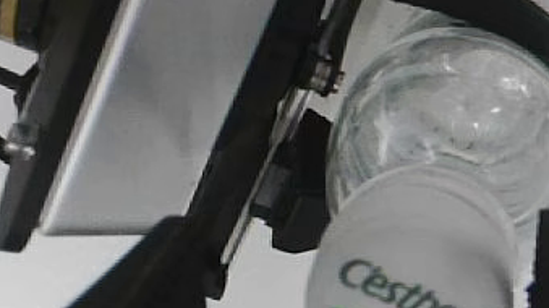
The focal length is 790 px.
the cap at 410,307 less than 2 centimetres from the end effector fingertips Yes.
